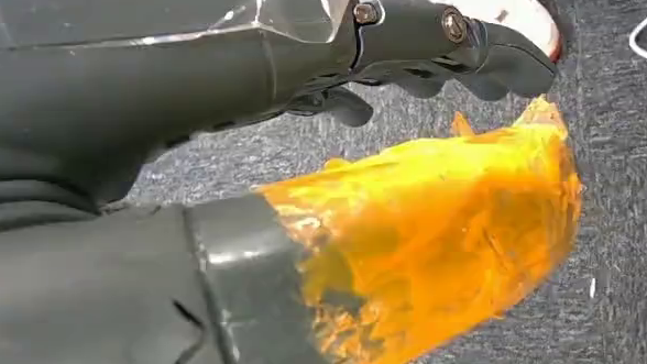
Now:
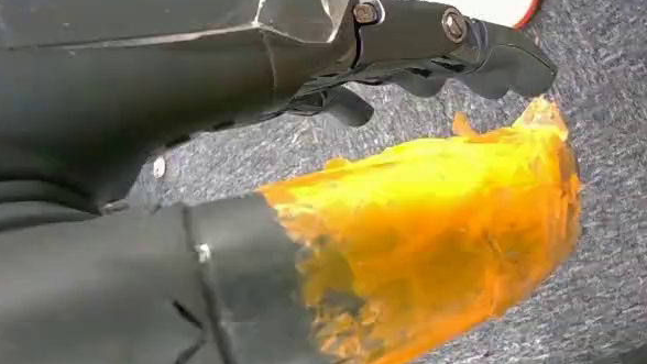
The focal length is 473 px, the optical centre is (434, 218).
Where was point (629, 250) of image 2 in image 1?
[550, 319]
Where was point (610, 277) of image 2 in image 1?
[524, 336]
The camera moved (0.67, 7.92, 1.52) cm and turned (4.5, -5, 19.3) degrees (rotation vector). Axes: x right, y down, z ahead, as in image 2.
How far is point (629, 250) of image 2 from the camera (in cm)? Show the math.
In image 1: (550, 319)
Lens distortion: small
Without the rotation = (550, 319) rotated by (-4.5, 5, -19.3) degrees = (631, 308)
Disparity in y = 308 − 250 = 58 px
Pixels from centre = 308 − 218 = 90 px
Depth = (focal length × move down − pixels from centre × move ahead) / disparity = (473 × 7.92 − 90 × 1.52) / 58 = (3746.16 − 136.8) / 58 = 3609.36 / 58 = 62.2 cm
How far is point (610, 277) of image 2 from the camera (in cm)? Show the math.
In image 1: (524, 336)
Lens distortion: small
Without the rotation = (524, 336) rotated by (-4.5, 5, -19.3) degrees = (611, 334)
Disparity in y = 334 − 277 = 57 px
Pixels from centre = 334 − 218 = 116 px
Depth = (focal length × move down − pixels from centre × move ahead) / disparity = (473 × 7.92 − 116 × 1.52) / 57 = (3746.16 − 176.32) / 57 = 3569.84 / 57 = 62.6 cm
